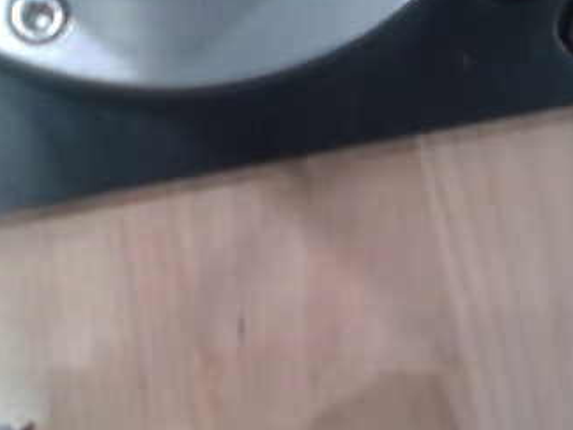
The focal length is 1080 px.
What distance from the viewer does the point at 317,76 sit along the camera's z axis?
16.3 centimetres

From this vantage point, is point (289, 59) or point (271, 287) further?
point (271, 287)

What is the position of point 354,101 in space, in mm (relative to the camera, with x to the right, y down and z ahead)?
(10, -17, 163)

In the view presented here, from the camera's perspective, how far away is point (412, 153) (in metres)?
0.184

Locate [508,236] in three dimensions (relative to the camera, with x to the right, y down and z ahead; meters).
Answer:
(0.038, 0.004, 0.184)

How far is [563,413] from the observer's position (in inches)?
7.17

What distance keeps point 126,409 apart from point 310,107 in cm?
5.9

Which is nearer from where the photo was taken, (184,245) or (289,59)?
(289,59)

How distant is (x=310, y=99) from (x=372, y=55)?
0.040ft

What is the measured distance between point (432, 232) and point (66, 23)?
71 millimetres

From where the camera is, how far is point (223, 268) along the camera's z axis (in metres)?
0.181

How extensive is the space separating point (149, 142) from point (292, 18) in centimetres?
2.9

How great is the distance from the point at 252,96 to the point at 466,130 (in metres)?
0.043

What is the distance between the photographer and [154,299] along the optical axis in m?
0.181

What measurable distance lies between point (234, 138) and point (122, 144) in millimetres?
16

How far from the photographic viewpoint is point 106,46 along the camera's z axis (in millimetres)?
154

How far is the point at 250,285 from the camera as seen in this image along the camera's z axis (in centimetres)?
18.1

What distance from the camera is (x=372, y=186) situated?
7.21 inches

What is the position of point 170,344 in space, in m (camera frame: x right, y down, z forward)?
(-0.019, 0.021, 0.180)

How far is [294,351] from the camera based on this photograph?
18.1 cm
